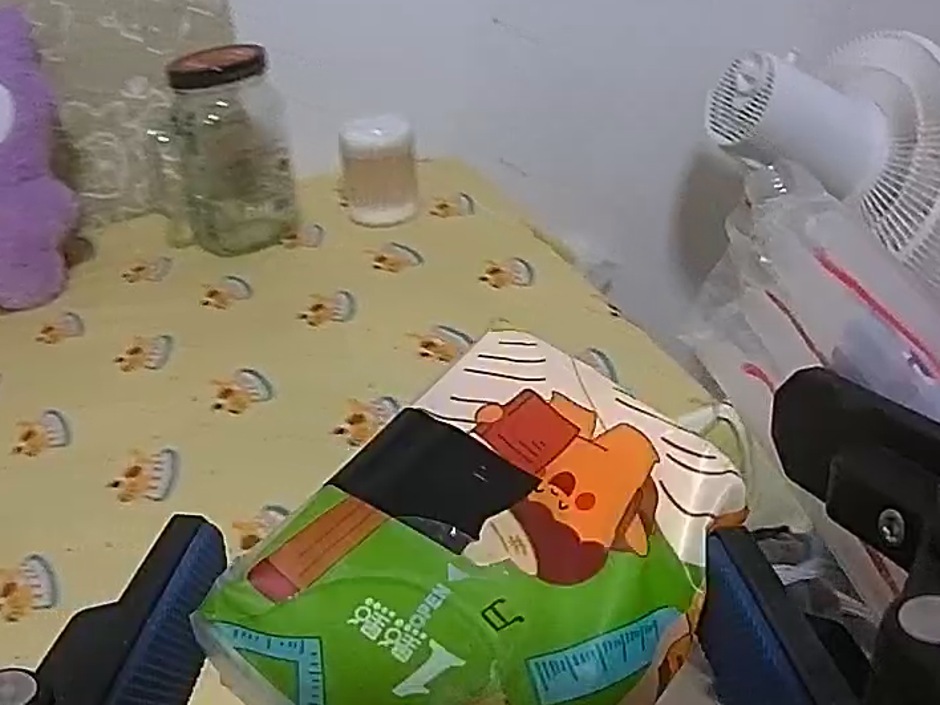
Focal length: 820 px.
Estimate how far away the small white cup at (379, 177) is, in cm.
61.9
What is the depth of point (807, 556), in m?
0.25
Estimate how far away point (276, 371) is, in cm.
45.5
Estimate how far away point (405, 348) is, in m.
0.47
